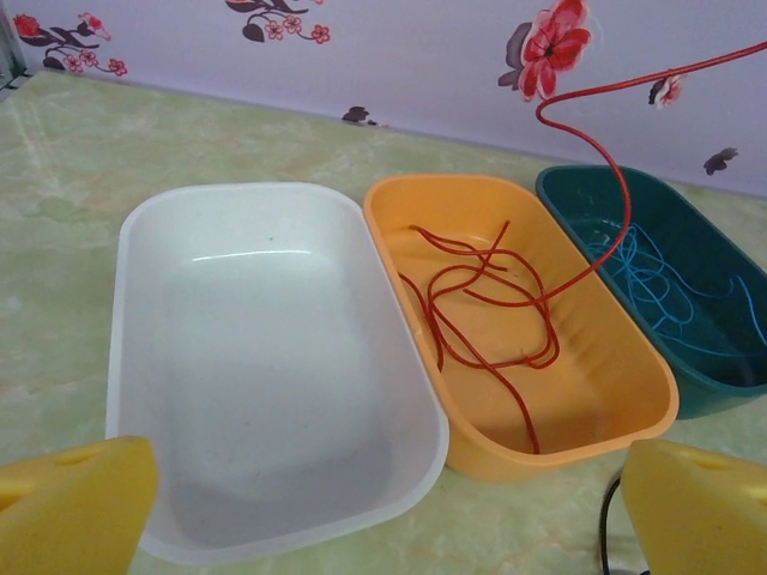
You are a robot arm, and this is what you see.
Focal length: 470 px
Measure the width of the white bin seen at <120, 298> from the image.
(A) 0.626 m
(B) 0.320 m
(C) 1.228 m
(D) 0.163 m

D

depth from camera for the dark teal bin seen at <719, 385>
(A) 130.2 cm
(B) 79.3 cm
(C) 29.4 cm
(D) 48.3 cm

C

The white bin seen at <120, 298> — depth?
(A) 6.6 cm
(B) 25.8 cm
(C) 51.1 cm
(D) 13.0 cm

B

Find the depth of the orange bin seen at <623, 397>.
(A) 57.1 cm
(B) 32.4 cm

B

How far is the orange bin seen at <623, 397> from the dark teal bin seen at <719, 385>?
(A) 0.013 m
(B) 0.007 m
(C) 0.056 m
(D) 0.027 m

C

